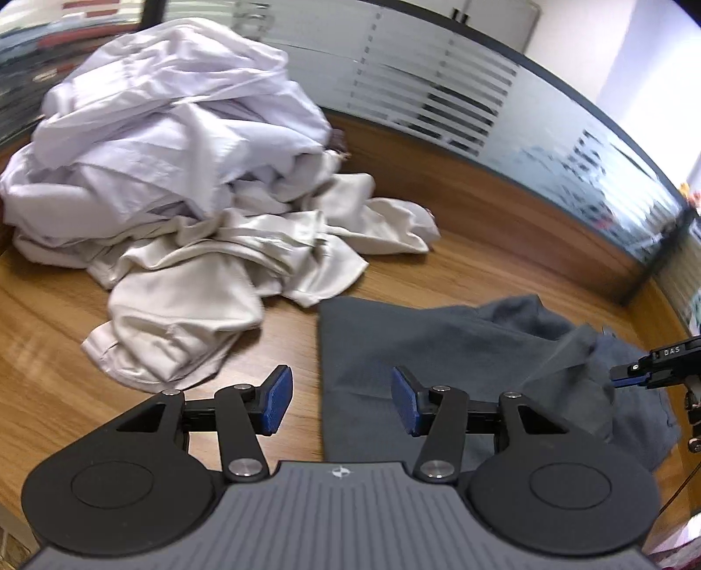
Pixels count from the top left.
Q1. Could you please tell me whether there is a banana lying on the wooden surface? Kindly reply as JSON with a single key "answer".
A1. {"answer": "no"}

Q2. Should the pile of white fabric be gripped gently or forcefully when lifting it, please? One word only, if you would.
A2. Gently

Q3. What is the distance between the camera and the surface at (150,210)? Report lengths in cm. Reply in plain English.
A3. The depth is 27.3 cm.

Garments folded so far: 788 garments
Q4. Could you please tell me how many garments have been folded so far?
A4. So far, 788 garments have been folded.

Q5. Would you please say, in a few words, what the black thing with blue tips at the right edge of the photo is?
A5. Another robot gripper

